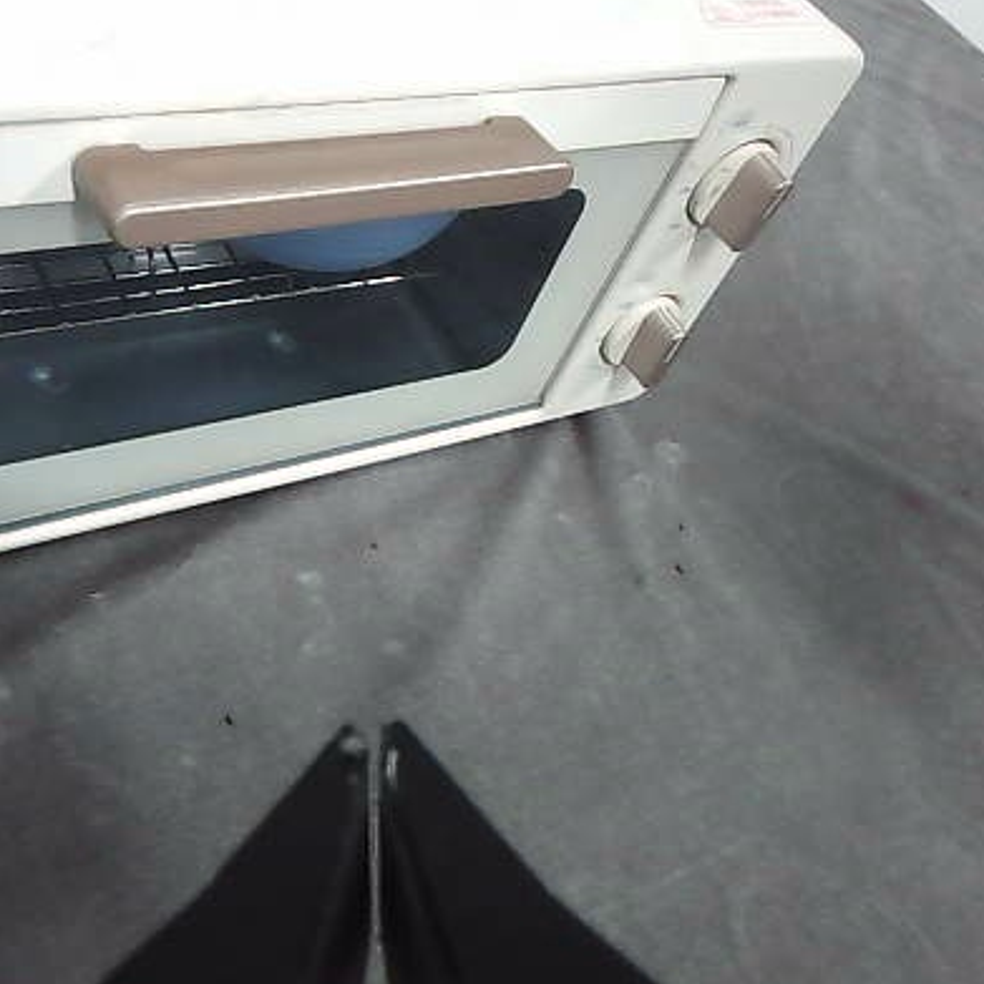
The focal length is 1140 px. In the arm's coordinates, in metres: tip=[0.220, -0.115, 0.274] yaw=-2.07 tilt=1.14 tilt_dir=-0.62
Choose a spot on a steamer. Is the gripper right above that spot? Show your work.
Steamer: at (235, 210)
Going straight down, the gripper lands: below the picture
Offset right in the picture: about -0.024 m
Offset up in the picture: about 0.171 m
Picture right, in the arm's axes = (cos(yaw), sin(yaw)) = (cos(-2.07), sin(-2.07)) = (-0.479, -0.878)
Picture up, in the arm's axes = (-sin(yaw), cos(yaw)) = (0.878, -0.479)
Move = offset right * picture right + offset up * picture up = -0.024 * (-0.479, -0.878) + 0.171 * (0.878, -0.479) = (0.162, -0.061) m
New position = tip + move = (0.220, -0.115) + (0.162, -0.061) = (0.382, -0.176) m
Length of the move = sqrt(0.162^2 + (-0.061)^2) = 0.173 m
Lined up (within 0.02 m)? 0.173 >= 0.02, so no
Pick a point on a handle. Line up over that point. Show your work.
Handle: at (325, 179)
Going straight down, the gripper lands: below the picture
Offset right in the picture: about -0.002 m
Offset up in the picture: about 0.188 m
Picture right, in the arm's axes = (cos(yaw), sin(yaw)) = (cos(-2.07), sin(-2.07)) = (-0.479, -0.878)
Picture up, in the arm's axes = (-sin(yaw), cos(yaw)) = (0.878, -0.479)
Move = offset right * picture right + offset up * picture up = -0.002 * (-0.479, -0.878) + 0.188 * (0.878, -0.479) = (0.166, -0.088) m
New position = tip + move = (0.220, -0.115) + (0.166, -0.088) = (0.386, -0.203) m
Length of the move = sqrt(0.166^2 + (-0.088)^2) = 0.188 m
Already lined up (within 0.02 m)? 0.188 >= 0.02, so no
